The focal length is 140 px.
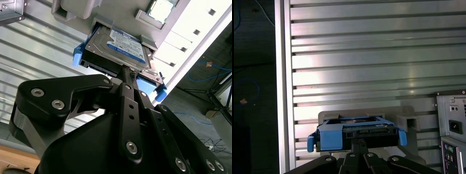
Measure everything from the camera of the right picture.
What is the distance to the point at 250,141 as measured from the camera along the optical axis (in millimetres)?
1079

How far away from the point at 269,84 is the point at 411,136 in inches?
43.90

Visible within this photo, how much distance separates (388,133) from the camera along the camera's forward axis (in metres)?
0.173

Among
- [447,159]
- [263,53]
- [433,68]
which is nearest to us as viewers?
[447,159]

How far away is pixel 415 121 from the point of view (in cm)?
28.9

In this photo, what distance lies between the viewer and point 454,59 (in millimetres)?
343

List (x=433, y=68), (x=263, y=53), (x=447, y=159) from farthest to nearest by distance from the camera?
(x=263, y=53) > (x=433, y=68) > (x=447, y=159)

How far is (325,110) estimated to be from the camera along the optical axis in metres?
0.325

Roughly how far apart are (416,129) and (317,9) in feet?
1.151

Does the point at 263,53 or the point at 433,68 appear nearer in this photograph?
the point at 433,68

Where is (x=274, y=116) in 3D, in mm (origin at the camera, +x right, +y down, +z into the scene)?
(-580, 215, 1095)

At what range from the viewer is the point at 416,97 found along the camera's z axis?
333 millimetres

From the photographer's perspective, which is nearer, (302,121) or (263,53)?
(302,121)

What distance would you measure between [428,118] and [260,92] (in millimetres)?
1179

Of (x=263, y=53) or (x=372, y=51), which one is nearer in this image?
(x=372, y=51)

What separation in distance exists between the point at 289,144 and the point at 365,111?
18.5 cm

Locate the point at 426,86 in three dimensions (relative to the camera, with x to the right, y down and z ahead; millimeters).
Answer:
(181, -6, 336)

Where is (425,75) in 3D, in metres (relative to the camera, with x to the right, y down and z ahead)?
(0.179, -0.031, 0.337)

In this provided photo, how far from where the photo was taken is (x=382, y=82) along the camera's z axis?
1.095 feet

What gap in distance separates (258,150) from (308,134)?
103.1 cm

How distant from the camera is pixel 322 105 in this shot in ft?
1.071

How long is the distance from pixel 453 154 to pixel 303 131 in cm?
31.2

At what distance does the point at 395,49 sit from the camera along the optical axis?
0.340 m
